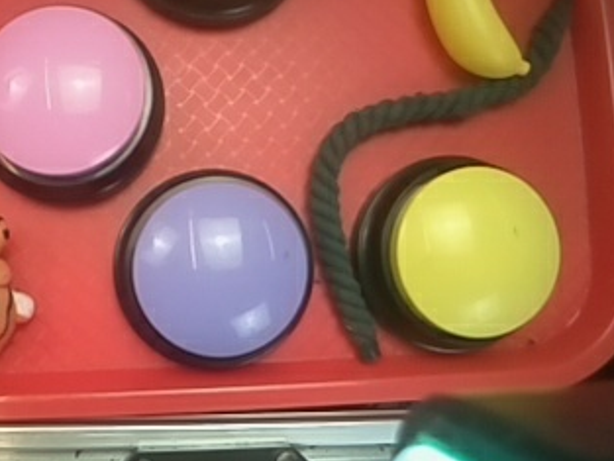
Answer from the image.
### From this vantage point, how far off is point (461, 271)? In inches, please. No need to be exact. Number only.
11

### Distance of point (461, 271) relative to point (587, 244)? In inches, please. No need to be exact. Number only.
3

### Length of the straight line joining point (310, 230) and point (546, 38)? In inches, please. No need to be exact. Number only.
6

